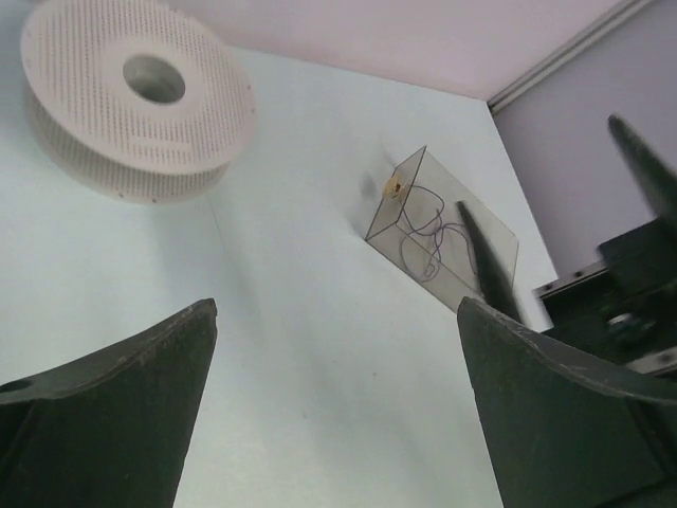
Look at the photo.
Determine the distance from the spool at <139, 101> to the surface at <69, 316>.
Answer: around 19.4 cm
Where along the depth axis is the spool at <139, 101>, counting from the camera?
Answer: around 36.2 cm
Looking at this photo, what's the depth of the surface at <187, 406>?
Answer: around 12.0 cm
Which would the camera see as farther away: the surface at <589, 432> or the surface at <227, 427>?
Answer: the surface at <227, 427>
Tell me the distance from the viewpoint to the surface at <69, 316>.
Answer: around 33.3 cm
